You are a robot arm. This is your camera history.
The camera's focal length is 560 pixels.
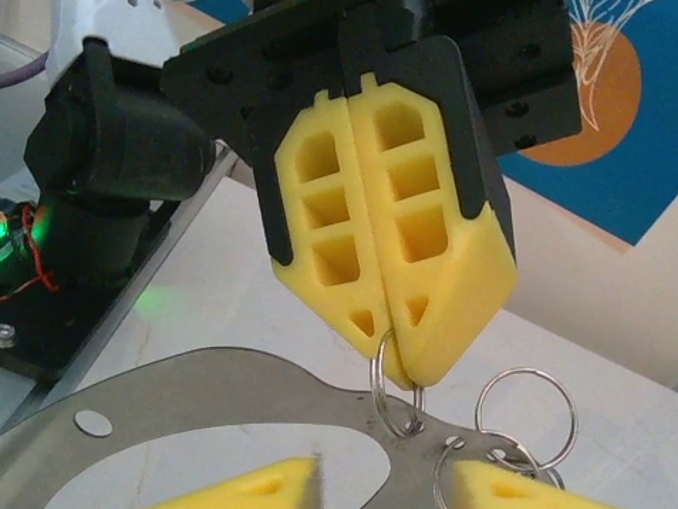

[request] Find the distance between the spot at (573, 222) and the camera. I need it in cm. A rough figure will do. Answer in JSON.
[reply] {"answer_cm": 68}
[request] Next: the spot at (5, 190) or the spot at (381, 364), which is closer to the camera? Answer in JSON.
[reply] {"answer": "spot at (381, 364)"}
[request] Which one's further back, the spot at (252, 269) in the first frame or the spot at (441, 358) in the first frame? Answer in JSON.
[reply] {"answer": "spot at (252, 269) in the first frame"}
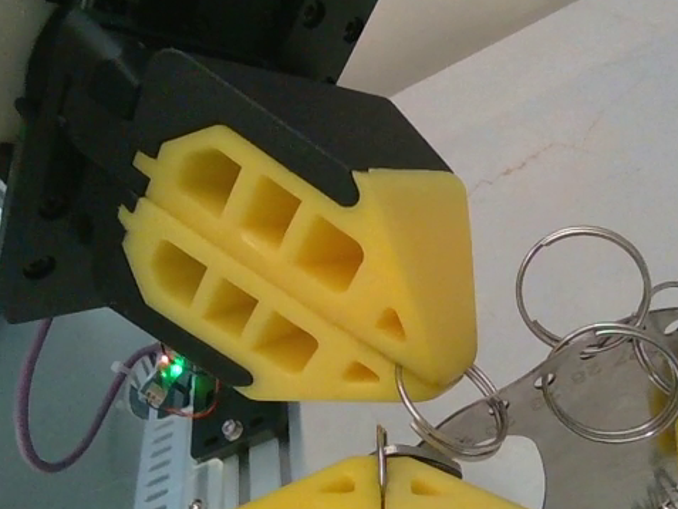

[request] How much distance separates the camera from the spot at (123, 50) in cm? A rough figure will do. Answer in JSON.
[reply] {"answer_cm": 9}
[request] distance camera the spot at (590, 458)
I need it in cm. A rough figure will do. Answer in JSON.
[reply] {"answer_cm": 13}
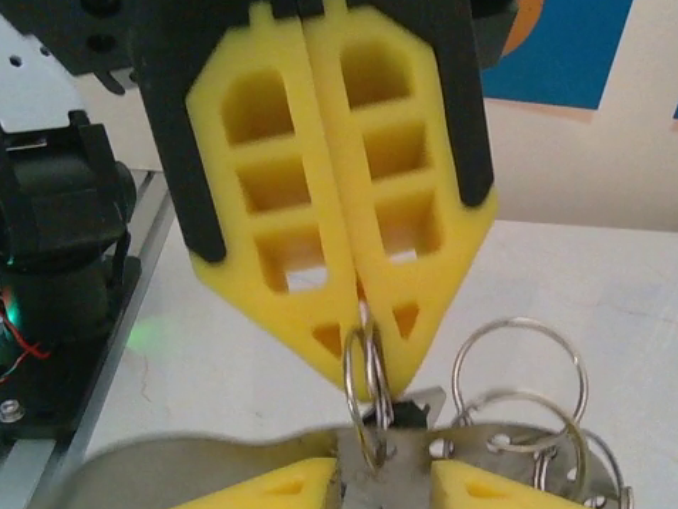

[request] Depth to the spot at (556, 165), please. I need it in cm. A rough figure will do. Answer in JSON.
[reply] {"answer_cm": 71}
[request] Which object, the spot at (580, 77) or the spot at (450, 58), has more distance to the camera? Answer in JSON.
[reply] {"answer": "spot at (580, 77)"}
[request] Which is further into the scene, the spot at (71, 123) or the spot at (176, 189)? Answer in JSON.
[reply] {"answer": "spot at (71, 123)"}
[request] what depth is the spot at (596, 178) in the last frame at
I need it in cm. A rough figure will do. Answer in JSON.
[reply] {"answer_cm": 73}
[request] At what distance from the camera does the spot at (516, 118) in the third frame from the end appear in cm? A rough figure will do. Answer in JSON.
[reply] {"answer_cm": 16}
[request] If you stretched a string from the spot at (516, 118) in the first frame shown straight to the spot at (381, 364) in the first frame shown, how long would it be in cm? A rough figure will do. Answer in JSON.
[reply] {"answer_cm": 9}
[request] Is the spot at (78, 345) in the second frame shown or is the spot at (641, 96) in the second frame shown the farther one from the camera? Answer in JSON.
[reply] {"answer": "spot at (78, 345) in the second frame shown"}
